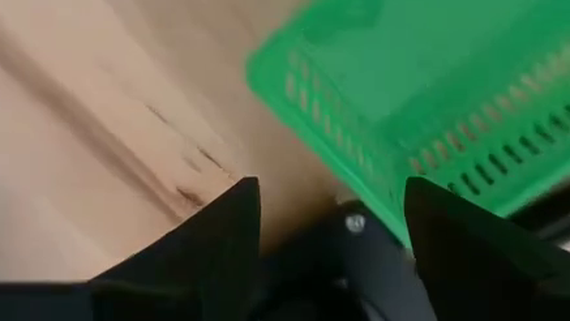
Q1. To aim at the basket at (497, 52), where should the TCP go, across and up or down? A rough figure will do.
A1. 9cm right / 1cm up

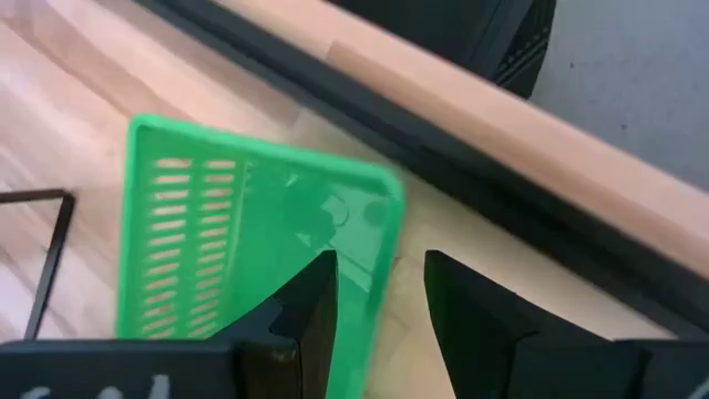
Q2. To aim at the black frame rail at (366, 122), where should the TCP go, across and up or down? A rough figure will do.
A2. 1cm left / 3cm up

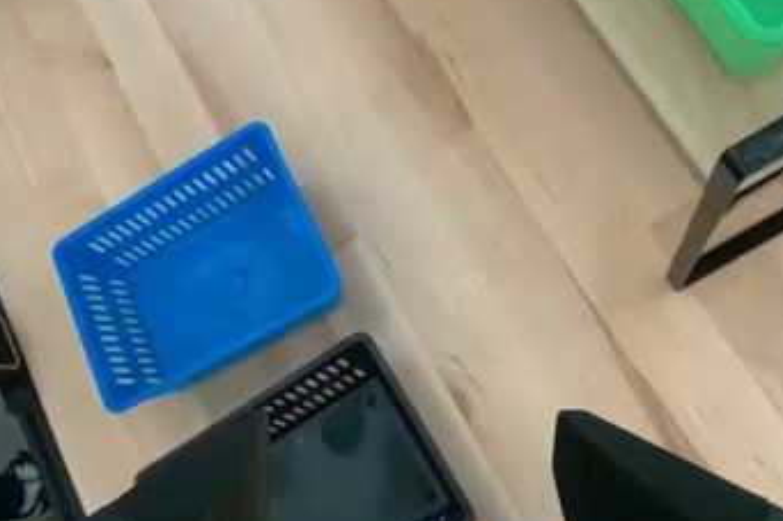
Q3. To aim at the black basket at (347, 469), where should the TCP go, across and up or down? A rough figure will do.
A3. 2cm left / 18cm down

